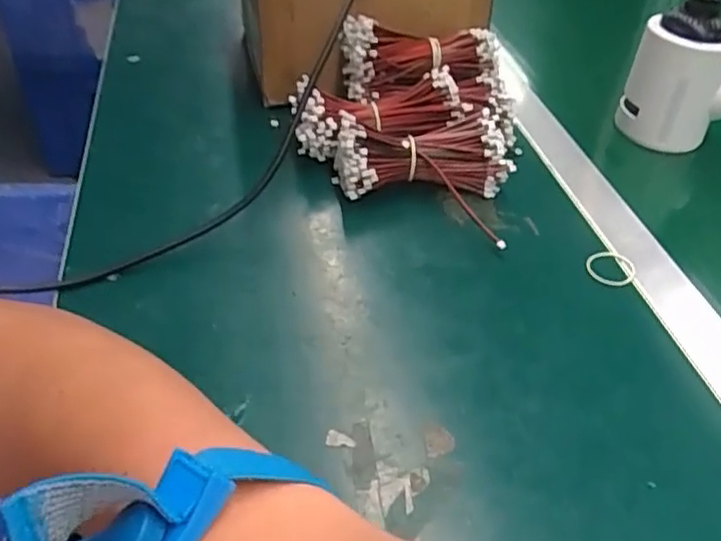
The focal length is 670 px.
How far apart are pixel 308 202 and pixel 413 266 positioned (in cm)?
10.9

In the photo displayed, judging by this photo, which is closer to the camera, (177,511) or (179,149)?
(177,511)

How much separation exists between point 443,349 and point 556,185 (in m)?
0.200

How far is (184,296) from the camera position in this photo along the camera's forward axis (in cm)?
41.2

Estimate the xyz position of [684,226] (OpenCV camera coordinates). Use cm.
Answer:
(30.2, -4.1, 60.3)

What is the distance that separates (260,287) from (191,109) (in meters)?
0.246

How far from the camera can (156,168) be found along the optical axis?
0.512m

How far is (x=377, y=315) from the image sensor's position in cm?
39.9

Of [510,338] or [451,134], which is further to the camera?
[451,134]

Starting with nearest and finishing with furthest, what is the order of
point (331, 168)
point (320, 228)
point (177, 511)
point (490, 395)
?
point (177, 511), point (490, 395), point (320, 228), point (331, 168)

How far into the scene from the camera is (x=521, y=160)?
0.541 metres

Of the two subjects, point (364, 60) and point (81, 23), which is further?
point (81, 23)

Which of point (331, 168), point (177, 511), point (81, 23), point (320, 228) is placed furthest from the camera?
point (81, 23)

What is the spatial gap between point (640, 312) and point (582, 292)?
0.038 metres

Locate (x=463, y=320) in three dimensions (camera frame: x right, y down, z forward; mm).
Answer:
(61, 30, 394)

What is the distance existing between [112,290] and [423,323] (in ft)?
0.602

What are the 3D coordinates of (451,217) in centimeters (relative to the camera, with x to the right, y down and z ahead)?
(6.5, -3.8, 47.6)

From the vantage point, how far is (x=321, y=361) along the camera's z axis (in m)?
0.371

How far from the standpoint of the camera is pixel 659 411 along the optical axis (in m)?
0.348

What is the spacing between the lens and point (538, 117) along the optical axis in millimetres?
535

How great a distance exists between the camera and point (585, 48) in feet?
4.265

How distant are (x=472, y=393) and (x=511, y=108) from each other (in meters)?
0.275

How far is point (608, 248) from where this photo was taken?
450 millimetres
